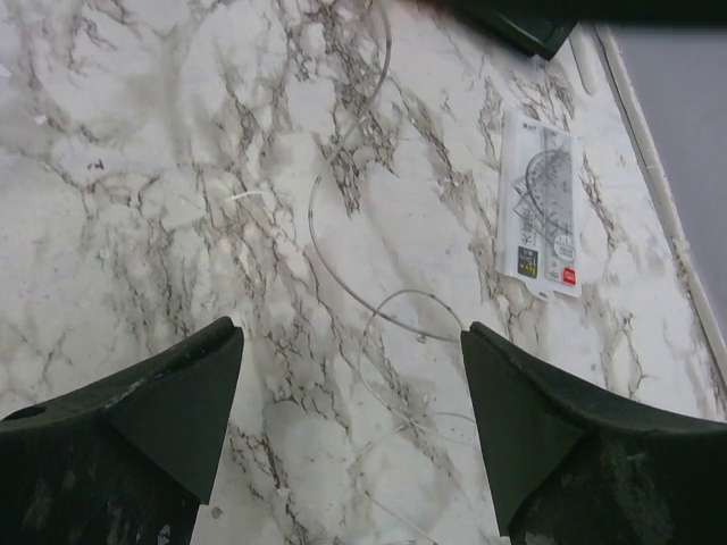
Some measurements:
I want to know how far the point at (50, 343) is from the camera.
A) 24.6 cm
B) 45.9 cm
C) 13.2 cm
A
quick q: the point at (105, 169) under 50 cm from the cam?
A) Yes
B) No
A
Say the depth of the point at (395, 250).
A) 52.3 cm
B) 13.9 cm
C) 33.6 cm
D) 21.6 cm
C
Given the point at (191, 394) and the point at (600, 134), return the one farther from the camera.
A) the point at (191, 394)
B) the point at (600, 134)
B
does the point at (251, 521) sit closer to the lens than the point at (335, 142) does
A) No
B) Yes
B
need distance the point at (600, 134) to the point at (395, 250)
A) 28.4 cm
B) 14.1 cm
A
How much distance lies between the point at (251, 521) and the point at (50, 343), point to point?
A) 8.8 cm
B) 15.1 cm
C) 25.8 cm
B
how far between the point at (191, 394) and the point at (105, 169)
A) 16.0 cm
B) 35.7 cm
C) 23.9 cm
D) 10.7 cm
C
